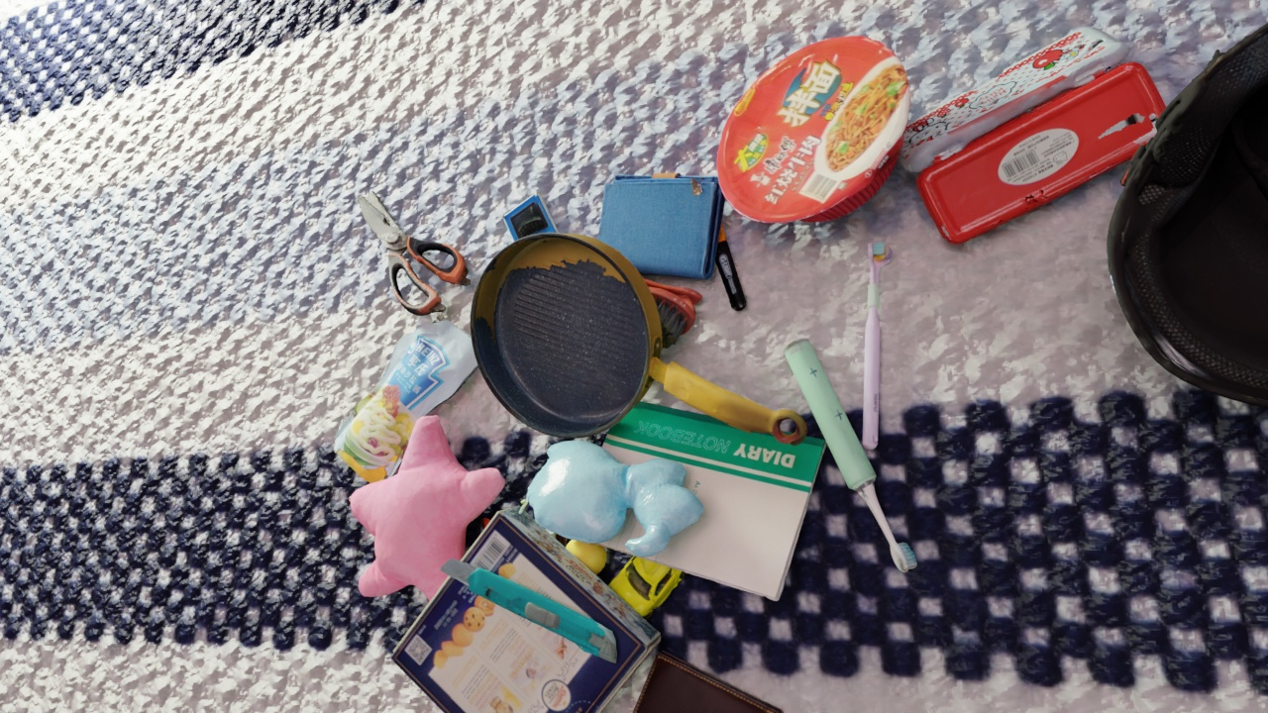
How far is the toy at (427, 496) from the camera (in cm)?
91.9
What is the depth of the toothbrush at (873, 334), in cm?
81.1
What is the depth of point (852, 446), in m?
0.778
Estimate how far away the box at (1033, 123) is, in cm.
78.9
